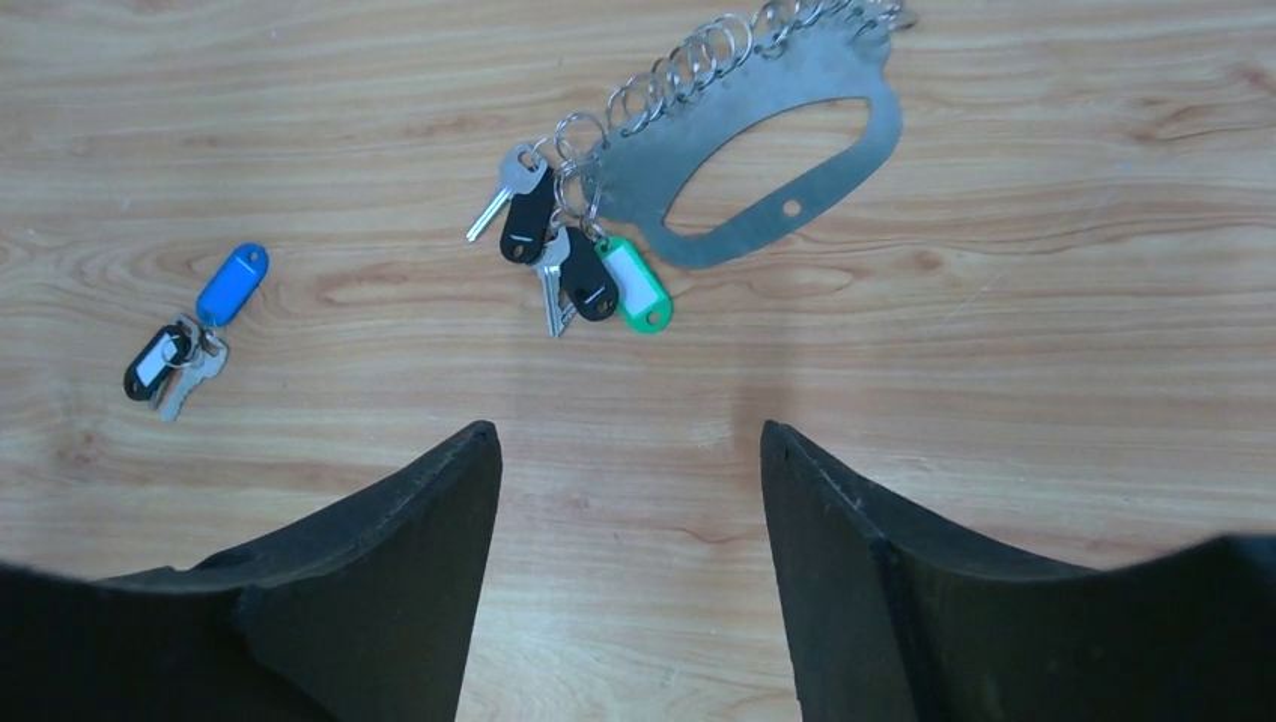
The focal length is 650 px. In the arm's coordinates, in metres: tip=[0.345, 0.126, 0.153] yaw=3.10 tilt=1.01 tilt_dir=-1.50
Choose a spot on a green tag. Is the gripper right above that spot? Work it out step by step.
Green tag: pixel (643, 297)
Where the gripper would land: (681, 436)
Error right in the picture ≈ -0.015 m
Error up in the picture ≈ 0.062 m
Picture right, in the arm's axes = (cos(yaw), sin(yaw)) = (cos(3.10), sin(3.10)) = (-0.999, 0.042)
Picture up, in the arm's axes = (-sin(yaw), cos(yaw)) = (-0.042, -0.999)
Move = error right × picture right + error up × picture up = -0.015 × (-0.999, 0.042) + 0.062 × (-0.042, -0.999) = (0.012, -0.063) m
Goal = tip + move = (0.345, 0.126) + (0.012, -0.063) = (0.357, 0.063) m
Distance to move = √(0.012² + (-0.063)²) = 0.064 m
Lined up (within 0.02 m)? 0.064 ≥ 0.02, so no
